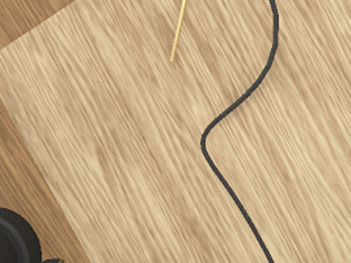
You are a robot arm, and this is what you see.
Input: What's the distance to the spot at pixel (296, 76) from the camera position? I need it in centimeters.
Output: Approximately 30.0 cm.
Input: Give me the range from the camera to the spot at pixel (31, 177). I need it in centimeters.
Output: I'd estimate 38.1 cm.
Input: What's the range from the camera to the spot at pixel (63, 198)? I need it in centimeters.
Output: It's 37.3 cm away.
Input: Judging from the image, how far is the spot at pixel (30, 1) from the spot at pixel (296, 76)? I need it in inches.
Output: 9.8 in or so.
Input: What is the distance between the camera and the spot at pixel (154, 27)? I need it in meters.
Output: Depth: 0.331 m.
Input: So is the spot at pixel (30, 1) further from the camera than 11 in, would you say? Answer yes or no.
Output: yes
